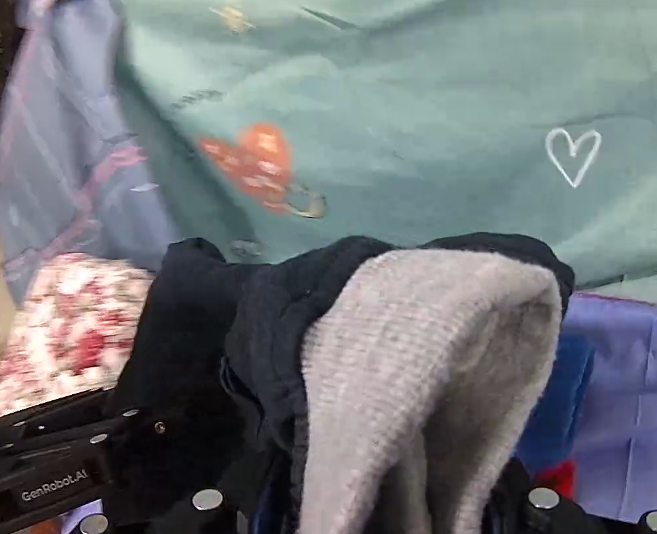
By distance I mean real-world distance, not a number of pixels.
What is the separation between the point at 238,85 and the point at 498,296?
1.304ft

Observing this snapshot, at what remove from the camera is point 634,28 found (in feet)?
0.59

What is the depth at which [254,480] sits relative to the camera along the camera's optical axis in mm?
83

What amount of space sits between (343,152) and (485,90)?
15.1 cm

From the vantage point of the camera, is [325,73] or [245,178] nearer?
[325,73]

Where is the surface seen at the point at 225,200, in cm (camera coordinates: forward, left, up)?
(59.1, 15.4, 10.1)

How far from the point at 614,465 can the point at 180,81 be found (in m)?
0.56

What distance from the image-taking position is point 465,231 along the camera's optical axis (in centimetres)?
37.3

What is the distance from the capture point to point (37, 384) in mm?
512

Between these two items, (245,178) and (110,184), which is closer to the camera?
(245,178)

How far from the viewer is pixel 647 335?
0.24m

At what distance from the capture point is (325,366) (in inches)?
3.19

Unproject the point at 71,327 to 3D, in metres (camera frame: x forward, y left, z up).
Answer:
(0.547, 0.412, -0.080)

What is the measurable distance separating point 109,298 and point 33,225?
0.82m

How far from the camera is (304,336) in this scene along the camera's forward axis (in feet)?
0.29

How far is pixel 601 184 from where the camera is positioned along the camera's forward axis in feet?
0.86

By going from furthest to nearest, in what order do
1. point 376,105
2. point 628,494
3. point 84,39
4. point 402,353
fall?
point 84,39
point 376,105
point 628,494
point 402,353

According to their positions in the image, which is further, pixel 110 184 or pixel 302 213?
pixel 110 184

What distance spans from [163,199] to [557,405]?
49.2 centimetres

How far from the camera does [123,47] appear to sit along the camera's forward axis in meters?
0.41

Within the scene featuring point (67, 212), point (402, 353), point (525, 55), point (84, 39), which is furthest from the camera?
point (67, 212)

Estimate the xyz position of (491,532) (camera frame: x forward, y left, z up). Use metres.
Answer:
(0.066, -0.033, -0.055)
